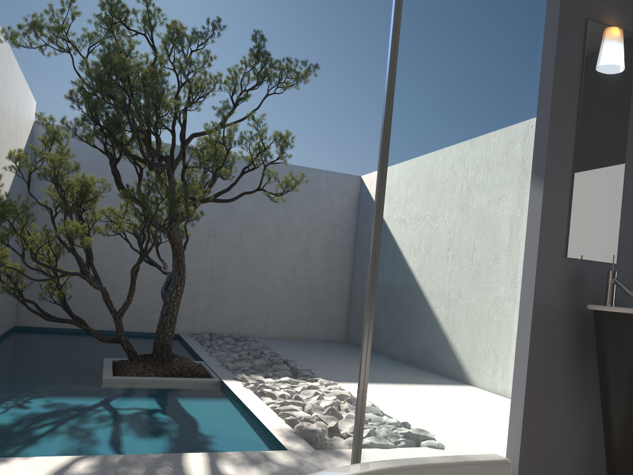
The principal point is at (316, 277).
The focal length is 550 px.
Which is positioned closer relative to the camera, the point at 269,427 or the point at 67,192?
the point at 269,427

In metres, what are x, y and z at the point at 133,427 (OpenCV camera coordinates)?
(-1.15, 0.94, 3.42)

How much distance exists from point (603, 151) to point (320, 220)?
237 inches

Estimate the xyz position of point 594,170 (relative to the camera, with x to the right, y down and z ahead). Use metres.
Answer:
(1.50, -0.58, 2.95)

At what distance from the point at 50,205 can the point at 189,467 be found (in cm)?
591

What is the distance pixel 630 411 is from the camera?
2.46 metres

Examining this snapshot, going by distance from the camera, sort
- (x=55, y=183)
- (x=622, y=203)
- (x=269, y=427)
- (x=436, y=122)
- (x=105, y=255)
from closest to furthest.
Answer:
1. (x=436, y=122)
2. (x=622, y=203)
3. (x=269, y=427)
4. (x=55, y=183)
5. (x=105, y=255)

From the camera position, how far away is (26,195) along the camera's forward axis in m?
7.23

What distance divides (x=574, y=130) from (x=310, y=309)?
6.19 metres

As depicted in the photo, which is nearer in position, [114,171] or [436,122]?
[436,122]

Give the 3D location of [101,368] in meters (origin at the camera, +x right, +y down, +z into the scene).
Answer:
(-2.05, 0.87, 5.21)

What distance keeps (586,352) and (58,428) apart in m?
3.06

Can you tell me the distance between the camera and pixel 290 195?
8.61 m

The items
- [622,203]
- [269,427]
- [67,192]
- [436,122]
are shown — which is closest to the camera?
[436,122]

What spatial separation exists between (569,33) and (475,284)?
1411mm

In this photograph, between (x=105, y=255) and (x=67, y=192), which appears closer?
(x=67, y=192)

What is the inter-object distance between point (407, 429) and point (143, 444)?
1505 millimetres

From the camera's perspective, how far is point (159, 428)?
3.44 m

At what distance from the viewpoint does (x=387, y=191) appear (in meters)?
2.65

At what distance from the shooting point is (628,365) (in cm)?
246

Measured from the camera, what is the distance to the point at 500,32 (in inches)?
113

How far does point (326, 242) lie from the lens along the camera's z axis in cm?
884

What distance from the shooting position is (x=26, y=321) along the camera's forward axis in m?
7.35
